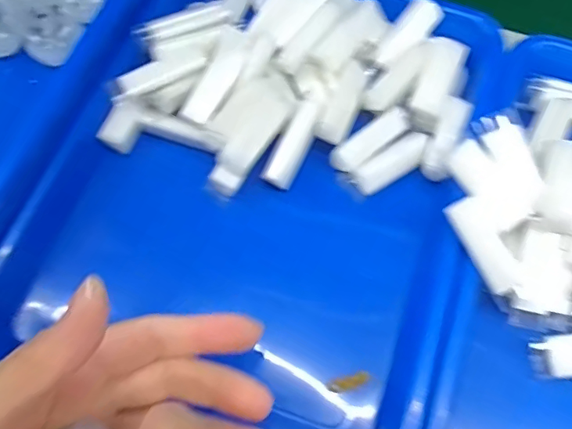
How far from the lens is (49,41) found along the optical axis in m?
0.33

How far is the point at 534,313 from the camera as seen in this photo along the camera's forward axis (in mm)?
291

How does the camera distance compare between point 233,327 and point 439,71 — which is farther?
point 439,71

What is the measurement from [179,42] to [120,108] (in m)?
0.06

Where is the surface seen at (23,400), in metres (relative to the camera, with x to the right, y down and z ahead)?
(-0.086, 0.061, 0.172)

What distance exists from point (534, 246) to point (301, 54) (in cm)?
19.3

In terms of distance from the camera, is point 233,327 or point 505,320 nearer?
point 233,327

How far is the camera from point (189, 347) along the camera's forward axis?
233mm

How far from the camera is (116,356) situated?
22.0cm

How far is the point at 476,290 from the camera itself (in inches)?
11.38

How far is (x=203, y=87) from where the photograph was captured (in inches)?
12.87

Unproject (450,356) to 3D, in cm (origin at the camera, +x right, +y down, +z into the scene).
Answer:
(8.9, 7.6, 27.7)

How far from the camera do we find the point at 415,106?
0.33 metres

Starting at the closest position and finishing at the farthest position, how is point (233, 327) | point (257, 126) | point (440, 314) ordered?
1. point (233, 327)
2. point (440, 314)
3. point (257, 126)

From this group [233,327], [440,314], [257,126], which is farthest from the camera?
[257,126]

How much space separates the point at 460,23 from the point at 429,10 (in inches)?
0.91

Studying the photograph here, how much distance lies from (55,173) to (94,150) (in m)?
0.03

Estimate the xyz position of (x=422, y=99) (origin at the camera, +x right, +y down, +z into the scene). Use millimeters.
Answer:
(89, -75, 334)

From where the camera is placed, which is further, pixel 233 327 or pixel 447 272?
pixel 447 272

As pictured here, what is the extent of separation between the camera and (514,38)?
14.03 inches

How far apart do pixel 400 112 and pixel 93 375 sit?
237mm

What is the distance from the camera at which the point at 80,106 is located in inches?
12.78

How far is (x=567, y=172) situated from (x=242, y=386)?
22.0 cm
